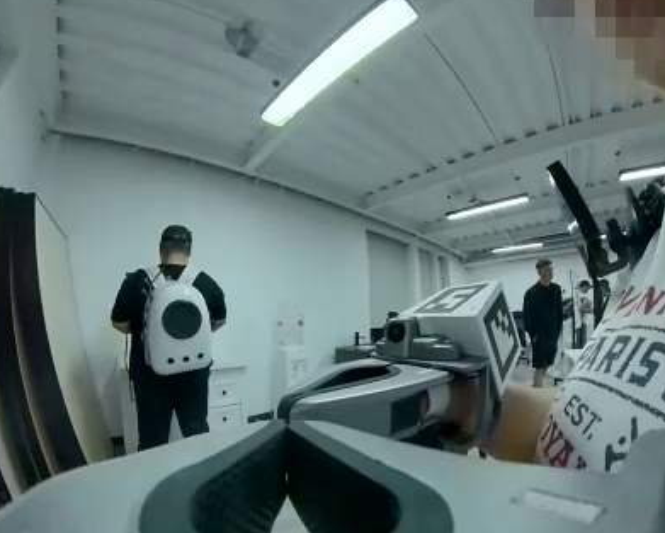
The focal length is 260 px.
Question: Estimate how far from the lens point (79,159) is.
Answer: 4.9 feet.

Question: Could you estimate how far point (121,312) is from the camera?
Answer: 3.3 feet.

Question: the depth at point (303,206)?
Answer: 10.7 feet.

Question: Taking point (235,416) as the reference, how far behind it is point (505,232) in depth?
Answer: 10.6 feet.

